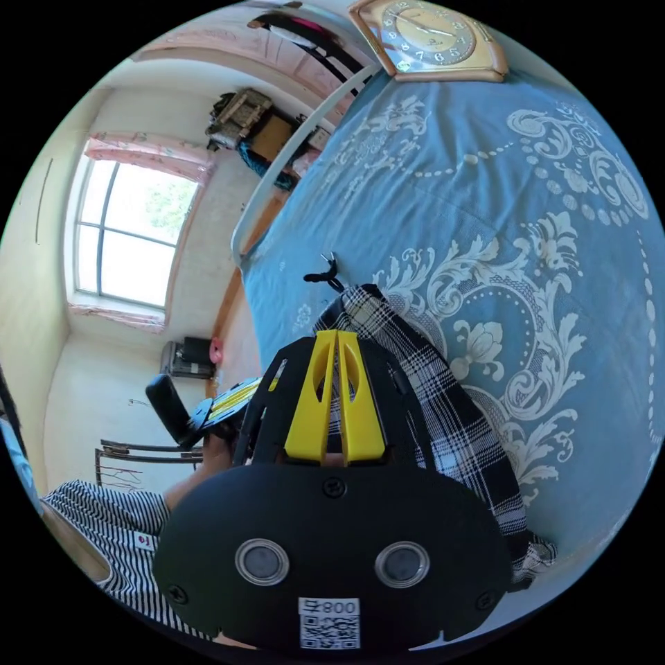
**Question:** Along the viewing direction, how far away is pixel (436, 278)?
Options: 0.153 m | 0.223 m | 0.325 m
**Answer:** 0.223 m

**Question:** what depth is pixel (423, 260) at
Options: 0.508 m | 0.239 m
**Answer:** 0.239 m

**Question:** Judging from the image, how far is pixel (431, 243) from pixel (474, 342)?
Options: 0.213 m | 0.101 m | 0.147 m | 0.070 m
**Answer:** 0.147 m

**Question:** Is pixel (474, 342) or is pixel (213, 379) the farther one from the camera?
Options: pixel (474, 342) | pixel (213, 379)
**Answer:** pixel (213, 379)

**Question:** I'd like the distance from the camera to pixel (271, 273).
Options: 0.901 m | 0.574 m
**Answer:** 0.574 m

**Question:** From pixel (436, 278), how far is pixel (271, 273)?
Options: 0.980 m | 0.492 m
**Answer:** 0.492 m

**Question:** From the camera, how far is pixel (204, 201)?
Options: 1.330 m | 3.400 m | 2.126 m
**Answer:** 2.126 m

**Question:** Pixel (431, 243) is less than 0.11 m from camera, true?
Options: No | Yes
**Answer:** No

